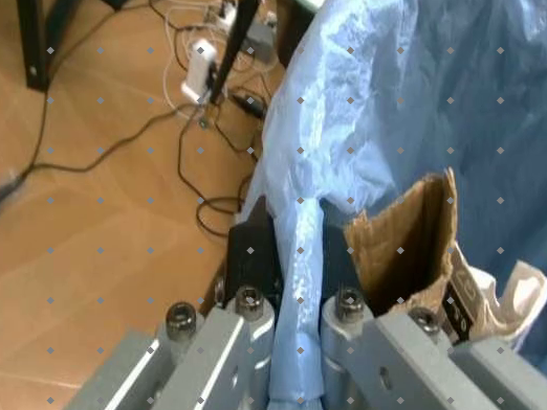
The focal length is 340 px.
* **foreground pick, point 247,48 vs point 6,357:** Point 6,357.
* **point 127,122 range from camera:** 110.3 centimetres.
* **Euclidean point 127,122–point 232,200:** 39.9 centimetres.
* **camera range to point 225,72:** 107.9 centimetres.
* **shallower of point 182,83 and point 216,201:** Point 216,201.
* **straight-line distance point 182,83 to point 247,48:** 38.8 centimetres.
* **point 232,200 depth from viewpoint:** 113.0 centimetres.
